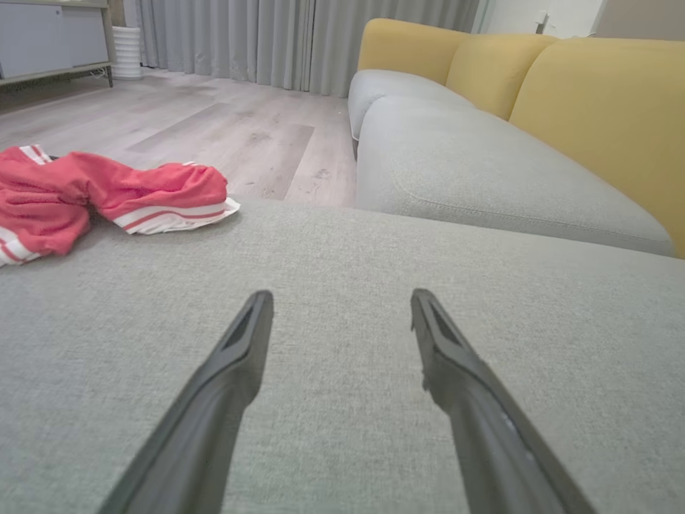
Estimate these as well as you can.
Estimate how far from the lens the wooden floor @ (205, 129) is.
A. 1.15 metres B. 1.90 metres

B

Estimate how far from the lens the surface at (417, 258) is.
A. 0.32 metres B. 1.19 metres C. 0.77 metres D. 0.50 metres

A

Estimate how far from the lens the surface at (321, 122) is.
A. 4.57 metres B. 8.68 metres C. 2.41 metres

C

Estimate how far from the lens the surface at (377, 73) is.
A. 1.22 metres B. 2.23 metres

B

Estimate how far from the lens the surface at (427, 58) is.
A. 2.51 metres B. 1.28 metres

A

